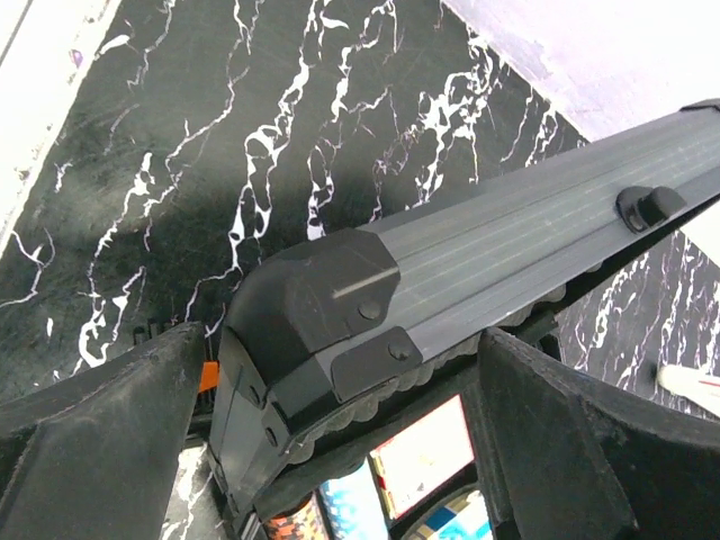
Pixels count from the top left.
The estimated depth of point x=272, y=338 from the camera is 4.8 inches.
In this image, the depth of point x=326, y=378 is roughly 4.6 inches.
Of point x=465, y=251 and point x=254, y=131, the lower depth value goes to point x=465, y=251.
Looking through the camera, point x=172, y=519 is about 12.3 inches away.
